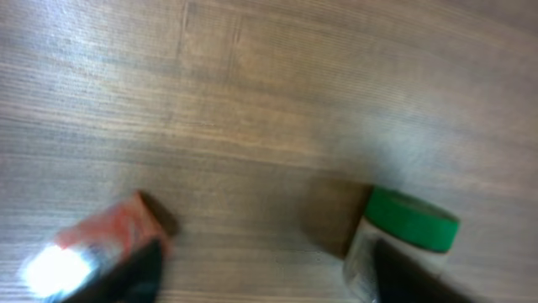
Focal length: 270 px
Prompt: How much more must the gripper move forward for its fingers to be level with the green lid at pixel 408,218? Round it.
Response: ~8 cm

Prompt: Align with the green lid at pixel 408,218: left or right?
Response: Right

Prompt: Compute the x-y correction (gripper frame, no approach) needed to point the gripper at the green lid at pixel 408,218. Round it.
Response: 10 cm right and 6 cm down

